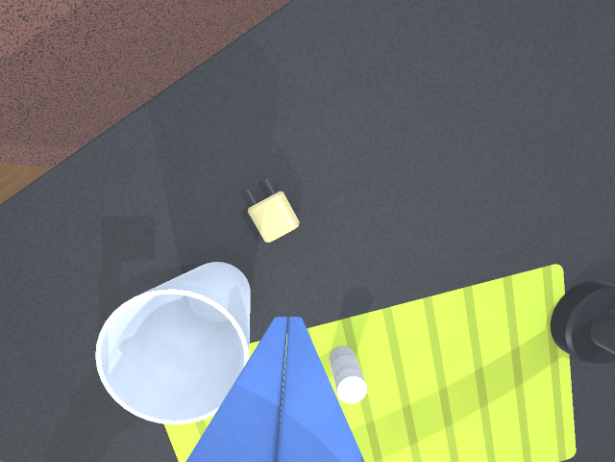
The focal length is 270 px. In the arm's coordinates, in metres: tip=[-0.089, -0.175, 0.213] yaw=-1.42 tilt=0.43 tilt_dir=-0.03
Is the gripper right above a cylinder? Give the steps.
Cylinder: at (347, 375)
Spot straight below the gripper: (288, 249)
Gap right in the picture ≈ 0.052 m
Gap up in the picture ≈ -0.107 m
Picture right, in the arm's axes = (cos(yaw), sin(yaw)) = (cos(-1.42), sin(-1.42)) = (0.150, -0.989)
Picture up, in the arm's axes = (-sin(yaw), cos(yaw)) = (0.989, 0.150)
Move = gap right * picture right + gap up * picture up = 0.052 * (0.150, -0.989) + (-0.107) * (0.989, 0.150) = (-0.098, -0.067) m
New position = tip + move = (-0.089, -0.175) + (-0.098, -0.067) = (-0.187, -0.242) m
Length of the move = sqrt((-0.098)^2 + (-0.067)^2) = 0.119 m
Lined up (within 0.02 m)? 0.119 >= 0.02, so no
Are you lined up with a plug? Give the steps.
Plug: at (272, 215)
Spot straight below the gripper: (288, 249)
Gap right in the picture ≈ -0.014 m
Gap up in the picture ≈ 0.037 m
Picture right, in the arm's axes = (cos(yaw), sin(yaw)) = (cos(-1.42), sin(-1.42)) = (0.150, -0.989)
Picture up, in the arm's axes = (-sin(yaw), cos(yaw)) = (0.989, 0.150)
Move = gap right * picture right + gap up * picture up = -0.014 * (0.150, -0.989) + 0.037 * (0.989, 0.150) = (0.034, 0.019) m
New position = tip + move = (-0.089, -0.175) + (0.034, 0.019) = (-0.055, -0.156) m
Length of the move = sqrt(0.034^2 + 0.019^2) = 0.039 m
Lined up (within 0.02 m)? 0.039 >= 0.02, so no
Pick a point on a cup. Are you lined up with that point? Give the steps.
Cup: at (178, 346)
Spot straight below the gripper: (288, 249)
Gap right in the picture ≈ -0.092 m
Gap up in the picture ≈ -0.069 m
Picture right, in the arm's axes = (cos(yaw), sin(yaw)) = (cos(-1.42), sin(-1.42)) = (0.150, -0.989)
Picture up, in the arm's axes = (-sin(yaw), cos(yaw)) = (0.989, 0.150)
Move = gap right * picture right + gap up * picture up = -0.092 * (0.150, -0.989) + (-0.069) * (0.989, 0.150) = (-0.082, 0.081) m
New position = tip + move = (-0.089, -0.175) + (-0.082, 0.081) = (-0.171, -0.094) m
Length of the move = sqrt((-0.082)^2 + 0.081^2) = 0.115 m
Lined up (within 0.02 m)? 0.115 >= 0.02, so no
